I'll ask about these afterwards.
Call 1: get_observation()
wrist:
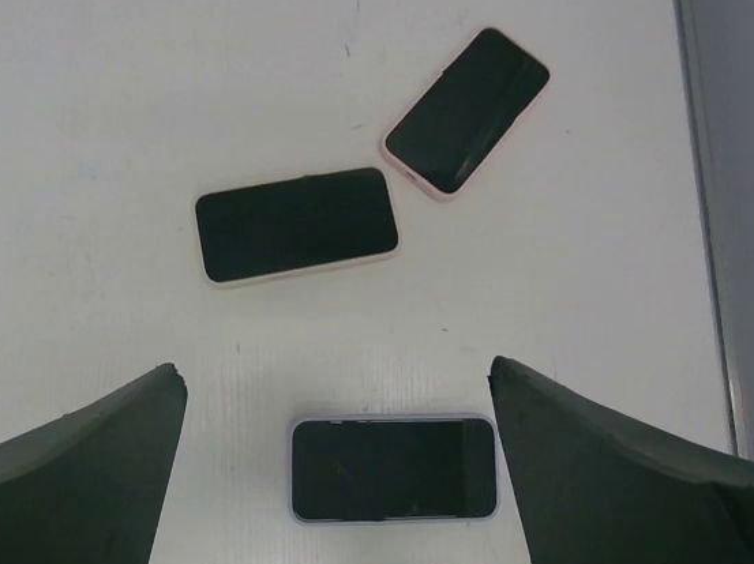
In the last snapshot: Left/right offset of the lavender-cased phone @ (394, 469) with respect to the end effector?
Around 1.5 in right.
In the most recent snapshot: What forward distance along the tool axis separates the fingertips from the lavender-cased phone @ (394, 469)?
About 2.7 in along the axis.
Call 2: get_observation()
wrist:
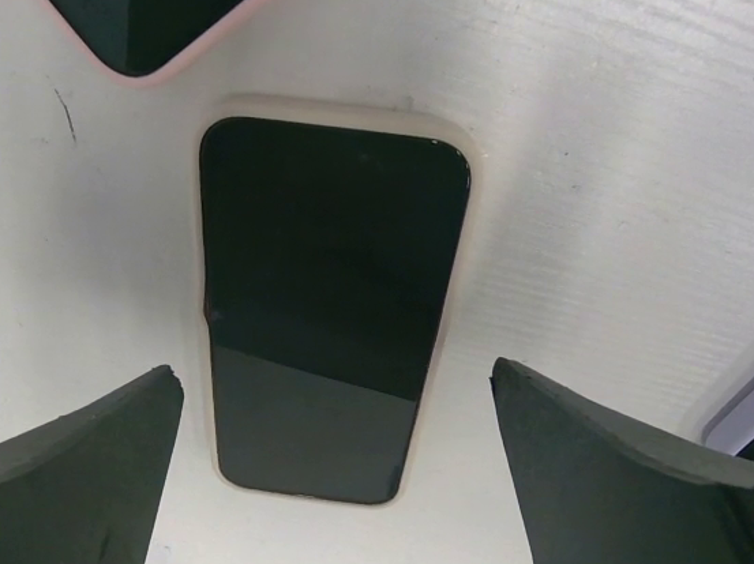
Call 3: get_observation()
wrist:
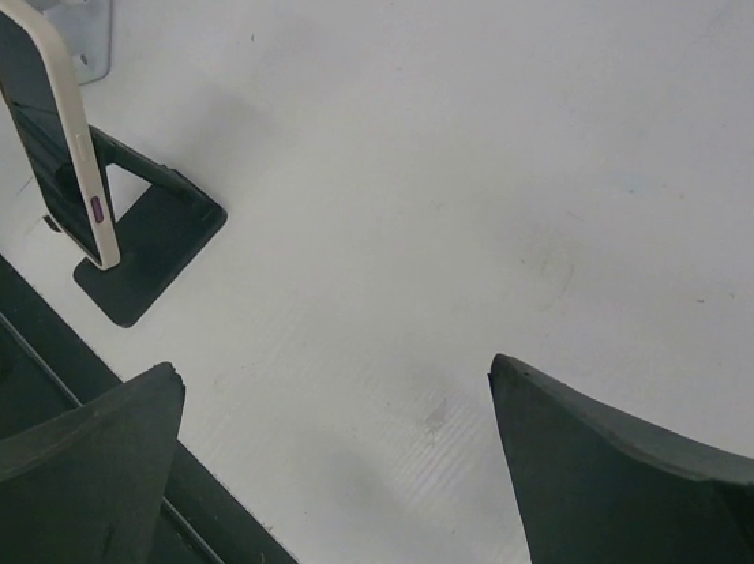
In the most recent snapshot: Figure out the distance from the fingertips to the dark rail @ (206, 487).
9.0 in from the fingertips.
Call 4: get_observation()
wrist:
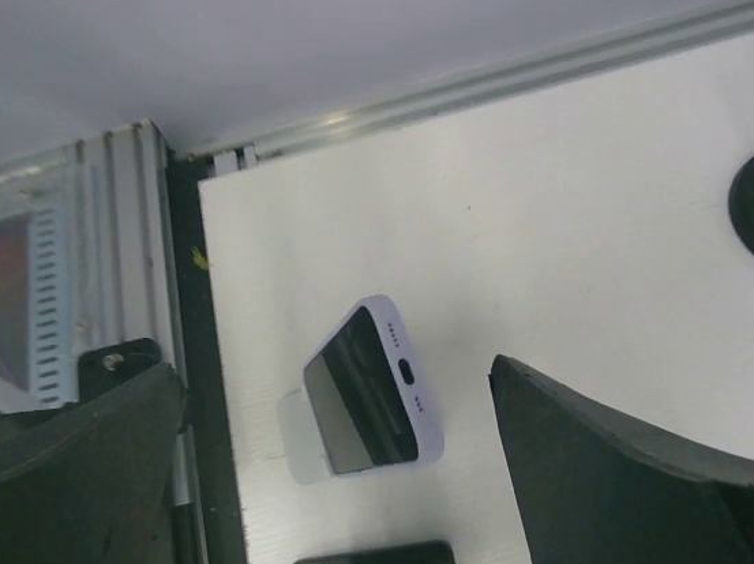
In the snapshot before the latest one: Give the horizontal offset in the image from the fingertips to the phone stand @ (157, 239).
About 5.3 in left, I think.
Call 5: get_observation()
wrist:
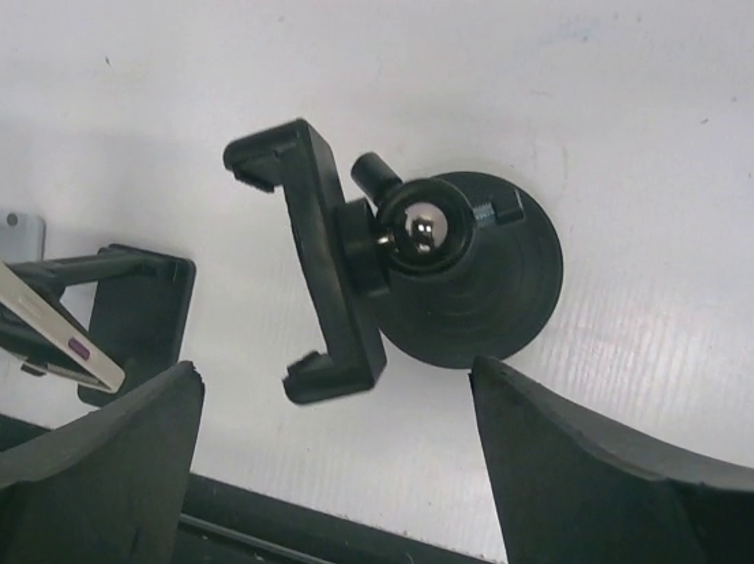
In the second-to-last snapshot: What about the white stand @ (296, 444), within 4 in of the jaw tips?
no
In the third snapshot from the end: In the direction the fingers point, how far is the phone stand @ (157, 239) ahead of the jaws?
8.2 in forward.
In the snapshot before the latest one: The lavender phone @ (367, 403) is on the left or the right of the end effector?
My answer: right.
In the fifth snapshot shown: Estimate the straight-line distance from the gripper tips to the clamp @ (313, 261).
1.2 in, roughly.
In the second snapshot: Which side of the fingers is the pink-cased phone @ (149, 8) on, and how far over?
It comes to 1.7 in left.
